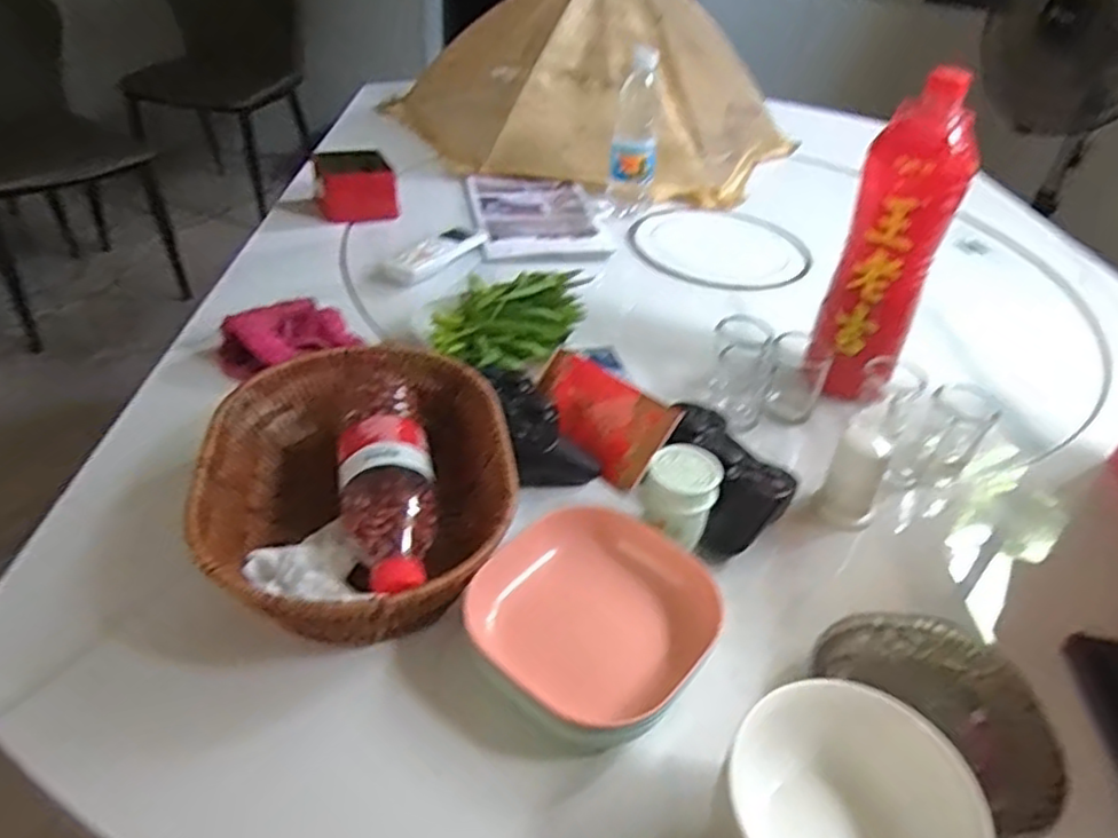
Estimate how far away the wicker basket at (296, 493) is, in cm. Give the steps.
Endpoints: (186, 493), (518, 493)
True size: about 23.6 cm
Size in the image = 518 - 186 = 332 px
Focal length: about 750 px
Distance = focal length * true size / size in the image = 750 * 23.6 / 332 = 53.3 cm
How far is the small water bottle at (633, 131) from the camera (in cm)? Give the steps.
Endpoints: (639, 44), (630, 216)
True size: about 24.6 cm
Size in the image = sqrt((639 - 630)^2 + (216 - 44)^2) = 172 px
Distance = focal length * true size / size in the image = 750 * 24.6 / 172 = 107.3 cm
